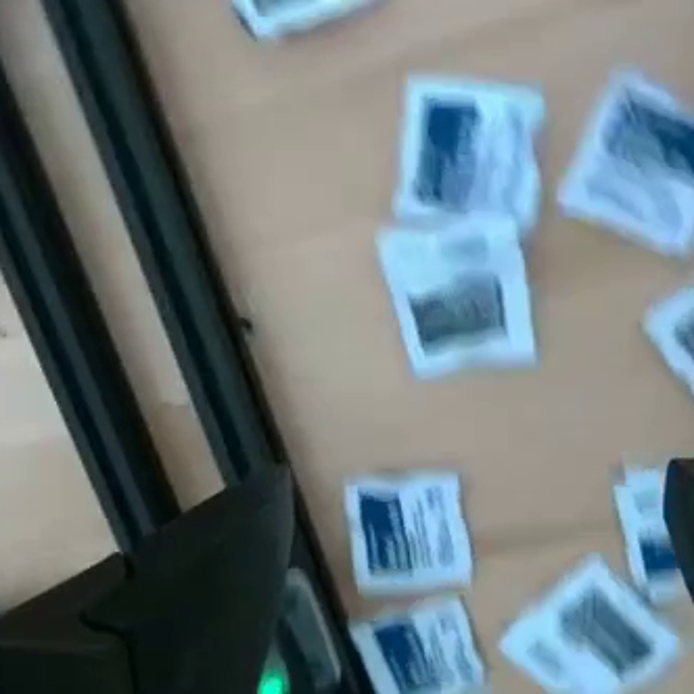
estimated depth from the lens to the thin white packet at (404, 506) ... 263 millimeters.
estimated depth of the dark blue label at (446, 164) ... 230 millimeters.
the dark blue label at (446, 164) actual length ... 34 millimeters.
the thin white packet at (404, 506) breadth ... 46 millimeters.
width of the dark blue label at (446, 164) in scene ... 18 millimeters.
